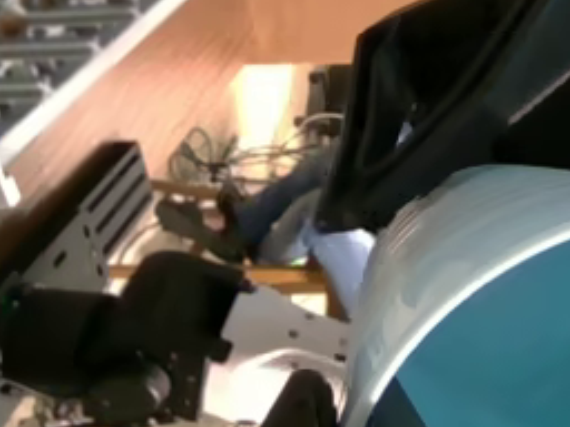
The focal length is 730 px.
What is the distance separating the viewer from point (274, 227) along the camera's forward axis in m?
2.068

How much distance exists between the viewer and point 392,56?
0.161 metres

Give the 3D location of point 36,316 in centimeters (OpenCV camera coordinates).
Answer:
(-14.4, 5.9, 43.8)

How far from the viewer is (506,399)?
13.9 cm

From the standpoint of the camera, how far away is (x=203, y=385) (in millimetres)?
394

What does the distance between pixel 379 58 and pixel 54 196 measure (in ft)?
1.413

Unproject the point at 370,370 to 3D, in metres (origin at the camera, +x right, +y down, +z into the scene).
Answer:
(0.009, 0.016, 0.078)

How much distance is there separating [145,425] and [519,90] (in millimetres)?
400

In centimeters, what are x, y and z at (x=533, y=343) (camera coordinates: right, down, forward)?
(4.9, 2.5, 14.1)

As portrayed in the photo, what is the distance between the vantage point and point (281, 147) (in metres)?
3.546

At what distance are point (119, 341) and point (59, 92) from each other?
7.14 inches

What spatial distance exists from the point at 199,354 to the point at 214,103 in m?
0.469

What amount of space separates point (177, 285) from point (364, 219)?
29.9 centimetres

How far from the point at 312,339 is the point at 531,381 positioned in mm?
261

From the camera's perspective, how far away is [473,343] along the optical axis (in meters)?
0.140

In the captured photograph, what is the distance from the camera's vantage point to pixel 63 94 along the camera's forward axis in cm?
48.5

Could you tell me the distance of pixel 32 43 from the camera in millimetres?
429

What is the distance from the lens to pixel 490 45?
130 mm
